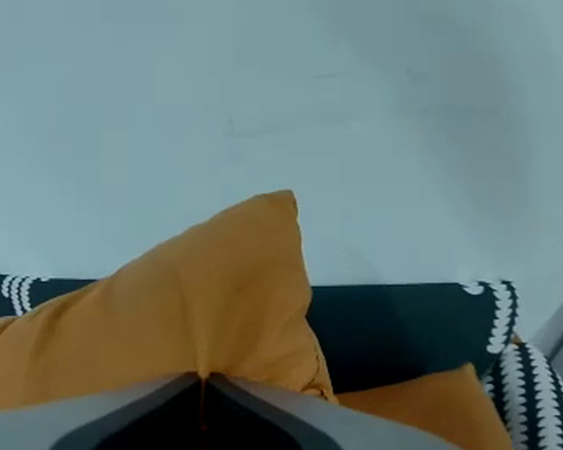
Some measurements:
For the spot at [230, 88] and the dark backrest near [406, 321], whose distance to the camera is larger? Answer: the dark backrest near [406, 321]
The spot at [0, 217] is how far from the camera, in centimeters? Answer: About 44.2cm.
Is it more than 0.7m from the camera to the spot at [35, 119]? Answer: No.
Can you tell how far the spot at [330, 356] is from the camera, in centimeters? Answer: Around 44.0cm.
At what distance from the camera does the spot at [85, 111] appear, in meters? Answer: Its depth is about 0.354m.
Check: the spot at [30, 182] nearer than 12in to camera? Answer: No.
